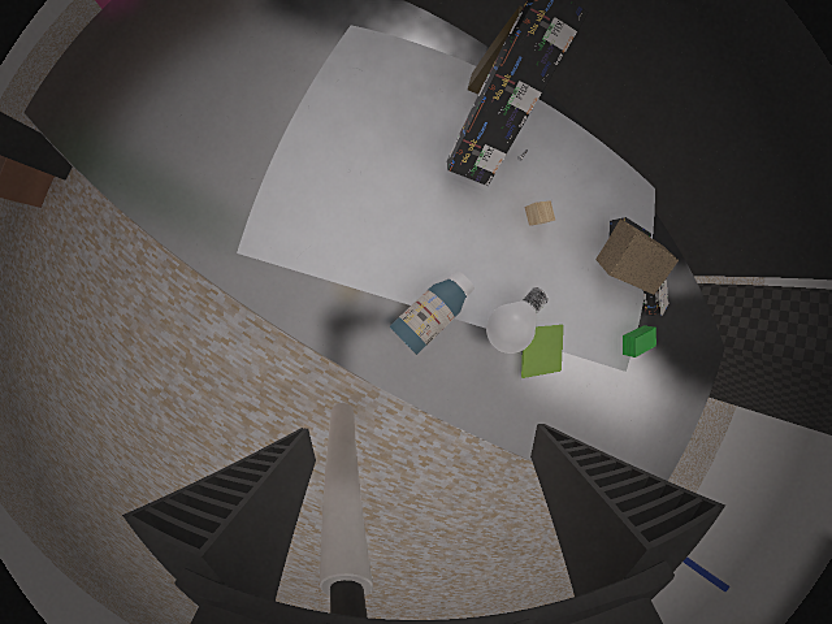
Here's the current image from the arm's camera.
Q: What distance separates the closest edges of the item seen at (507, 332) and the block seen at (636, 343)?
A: 21.0 centimetres
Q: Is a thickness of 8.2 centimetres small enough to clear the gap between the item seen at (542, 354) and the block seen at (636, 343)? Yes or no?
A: Yes
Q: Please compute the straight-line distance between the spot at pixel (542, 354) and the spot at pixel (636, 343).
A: 19.0 centimetres
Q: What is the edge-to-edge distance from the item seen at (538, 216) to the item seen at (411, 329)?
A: 12.9 centimetres
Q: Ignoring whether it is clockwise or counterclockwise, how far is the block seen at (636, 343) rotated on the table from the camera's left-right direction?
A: 11°
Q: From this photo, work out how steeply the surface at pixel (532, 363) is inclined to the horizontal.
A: 0°
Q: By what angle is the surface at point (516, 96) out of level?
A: 49°
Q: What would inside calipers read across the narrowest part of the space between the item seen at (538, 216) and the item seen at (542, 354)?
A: 13.7 centimetres
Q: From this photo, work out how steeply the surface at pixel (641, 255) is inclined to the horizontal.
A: 38°
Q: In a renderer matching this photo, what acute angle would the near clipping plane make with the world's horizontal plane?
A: 13°
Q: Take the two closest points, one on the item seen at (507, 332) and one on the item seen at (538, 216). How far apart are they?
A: 8.4 centimetres
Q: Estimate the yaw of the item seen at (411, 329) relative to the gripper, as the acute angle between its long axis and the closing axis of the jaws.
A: 42°
